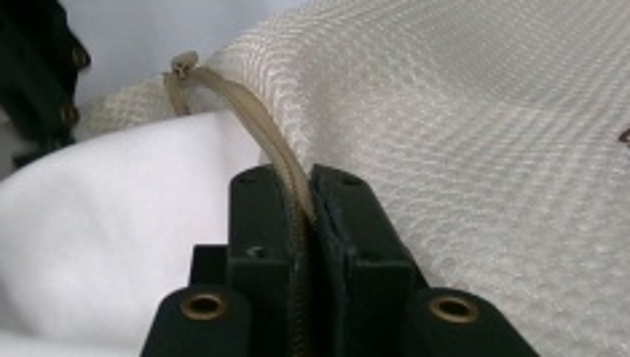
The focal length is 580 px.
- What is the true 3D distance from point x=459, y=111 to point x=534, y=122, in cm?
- 2.5 cm
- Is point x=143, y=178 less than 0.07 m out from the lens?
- no
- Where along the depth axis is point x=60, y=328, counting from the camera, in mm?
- 162 mm
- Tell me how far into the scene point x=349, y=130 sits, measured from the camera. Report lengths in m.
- 0.174 m
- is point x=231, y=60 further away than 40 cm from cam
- no
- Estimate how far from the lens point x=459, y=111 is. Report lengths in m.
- 0.191 m
